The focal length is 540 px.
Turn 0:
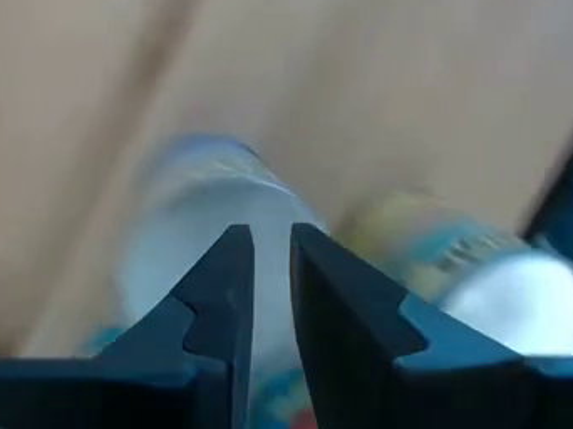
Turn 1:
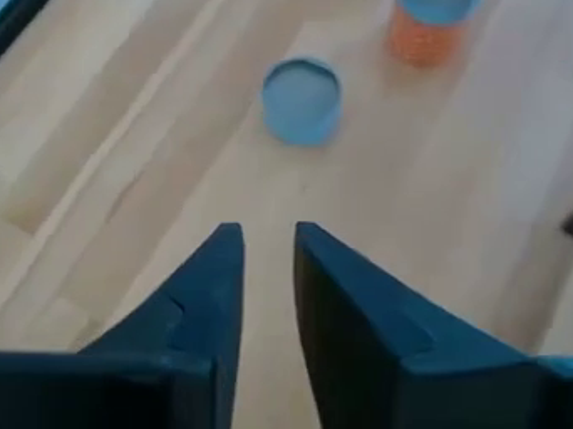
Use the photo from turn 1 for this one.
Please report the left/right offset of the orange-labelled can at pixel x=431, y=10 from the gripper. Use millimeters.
right 161 millimeters
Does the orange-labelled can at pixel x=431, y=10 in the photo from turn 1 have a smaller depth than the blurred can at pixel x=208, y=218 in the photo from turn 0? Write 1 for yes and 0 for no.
0
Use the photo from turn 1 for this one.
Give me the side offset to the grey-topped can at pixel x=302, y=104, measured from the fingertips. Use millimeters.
right 60 millimeters
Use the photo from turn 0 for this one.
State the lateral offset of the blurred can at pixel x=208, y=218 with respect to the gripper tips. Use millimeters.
left 12 millimeters
